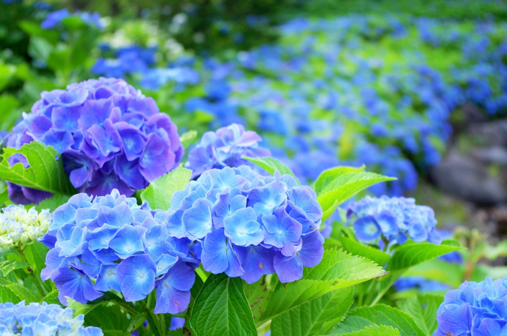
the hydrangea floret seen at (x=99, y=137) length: 17.0 cm
